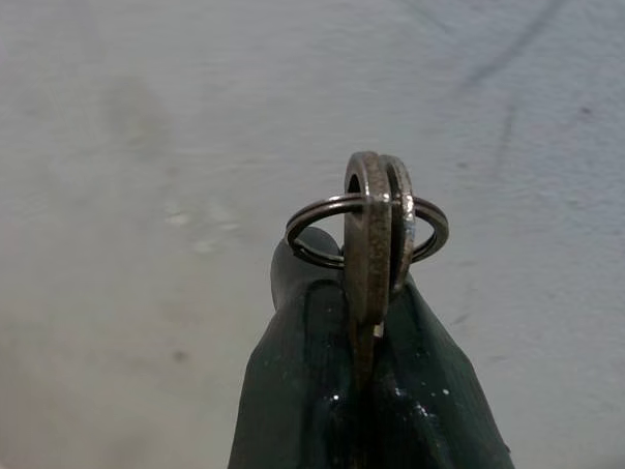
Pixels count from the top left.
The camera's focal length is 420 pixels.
between the spot at pixel 547,98 and the keys near 373,239 which is further from camera -> spot at pixel 547,98
The spot at pixel 336,202 to the spot at pixel 600,349, how far? In millimetres, please. A rough figure will do. Digits only. -> 216
depth of the spot at pixel 336,202
In millimetres, please. A rough figure will do. Digits only. -> 70
Figure out the depth difference between the spot at pixel 131,364 and the closer spot at pixel 185,68
In millimetres, please. A rough figure will do. Digits only. -> 181
How far off is the keys near 373,239 from the spot at pixel 131,364? In millimetres, please. A rough figure will do. Digits only. -> 433
Range to the spot at pixel 600,349? In millimetres, please. A rough figure will do. Digits only. -> 215
what's the real distance the spot at pixel 185,68 to the spot at pixel 547,98
In millimetres, please. A rough figure will do. Digits only. -> 191
Let me check the distance from the spot at pixel 222,120 to the spot at pixel 561,110. In millimetres, please. A rough figure will do. Digits only. -> 176
